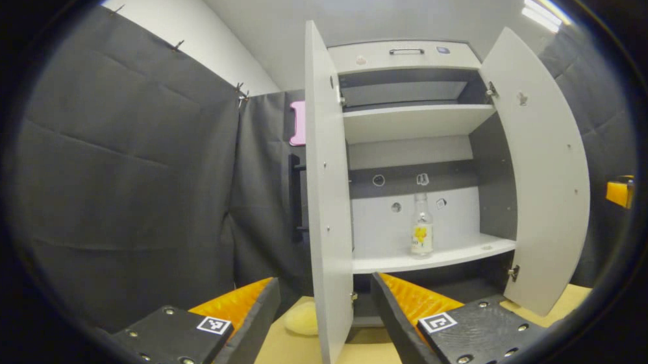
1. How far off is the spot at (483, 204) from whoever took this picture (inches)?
The spot at (483, 204) sits about 24.2 inches away.
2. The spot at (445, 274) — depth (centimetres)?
About 63.9 centimetres.
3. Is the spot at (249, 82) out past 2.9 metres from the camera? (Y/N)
N
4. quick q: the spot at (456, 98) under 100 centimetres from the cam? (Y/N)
Y
